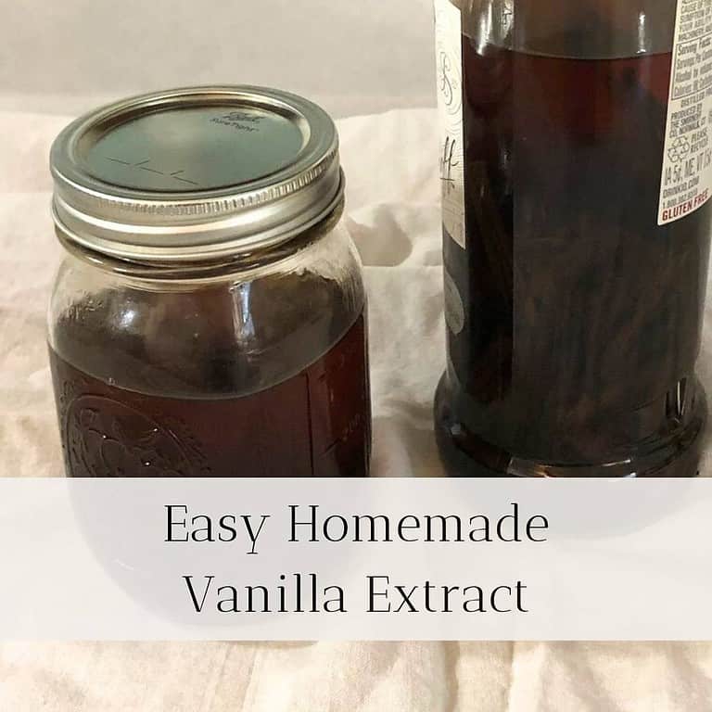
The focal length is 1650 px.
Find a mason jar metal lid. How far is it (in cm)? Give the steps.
Pixel: (195, 172)
Edge pixels: (56, 189), (336, 158)
Size in the image = √((336 − 56)² + (189 − 158)²) = 282 px
Physical size ≈ 7.1 cm
Distance = focal length × physical size / size in the image = 1650 × 7.1 / 282 = 41.5 cm
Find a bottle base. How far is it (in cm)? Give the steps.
Pixel: (507, 464)
Edge pixels: (438, 449), (700, 454)
Size in the image = √((700 − 438)² + (454 − 449)²) = 262 px
Physical size ≈ 7.6 cm
Distance = focal length × physical size / size in the image = 1650 × 7.6 / 262 = 47.9 cm
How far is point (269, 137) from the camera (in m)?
0.432
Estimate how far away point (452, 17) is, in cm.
42.1
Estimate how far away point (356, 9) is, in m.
0.621
